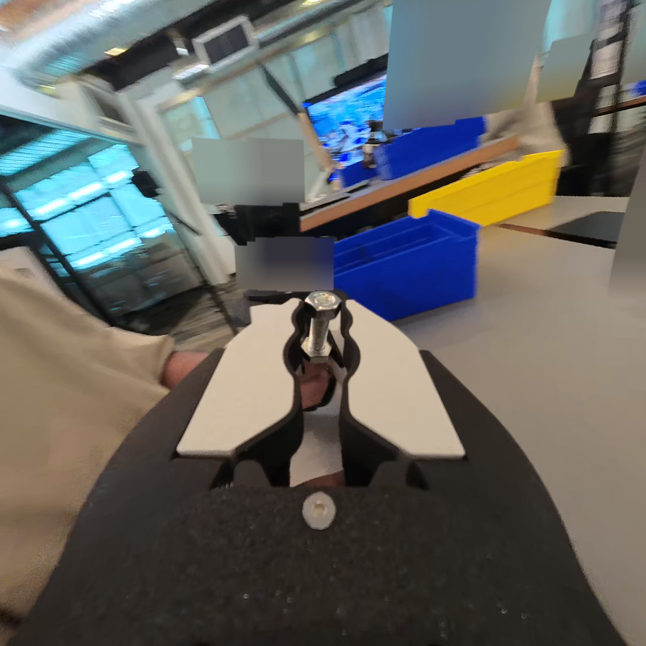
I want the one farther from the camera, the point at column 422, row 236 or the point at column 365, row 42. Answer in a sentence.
The point at column 365, row 42 is the more distant one.
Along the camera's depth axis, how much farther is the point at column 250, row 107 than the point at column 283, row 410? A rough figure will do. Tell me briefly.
Approximately 415 cm.
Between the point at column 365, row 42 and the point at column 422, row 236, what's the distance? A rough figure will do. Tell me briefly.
approx 503 cm
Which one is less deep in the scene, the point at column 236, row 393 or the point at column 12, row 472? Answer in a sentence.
It looks like the point at column 236, row 393 is nearer.
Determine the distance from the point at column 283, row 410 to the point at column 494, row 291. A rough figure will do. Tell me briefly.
Close to 42 cm.
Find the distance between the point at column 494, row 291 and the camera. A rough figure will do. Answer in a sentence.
It's 39 cm away.
